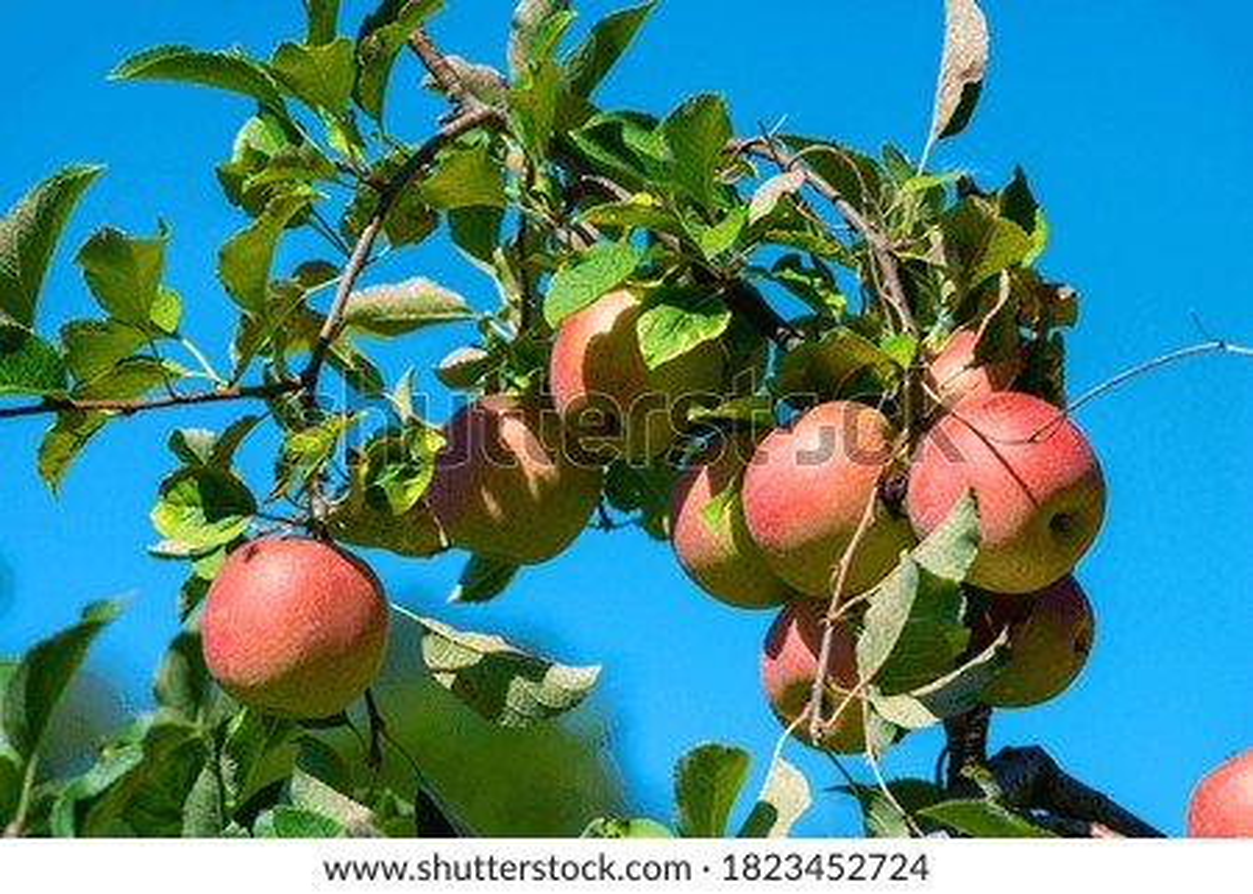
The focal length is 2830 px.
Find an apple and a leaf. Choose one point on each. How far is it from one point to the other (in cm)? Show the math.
Apple: at (1012, 488), depth ≈ 106.1 cm
Leaf: at (502, 675), depth ≈ 115.9 cm
Difference across the image ≈ 21.0 cm
Depth difference = 115.9 - 106.1 = 9.8 cm
Straight-line distance = sqrt(difference across the image^2 + depth difference^2) = sqrt(21.0^2 + 9.8^2) = 23.2 cm
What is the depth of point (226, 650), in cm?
110.6
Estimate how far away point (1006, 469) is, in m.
1.060
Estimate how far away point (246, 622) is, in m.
1.109
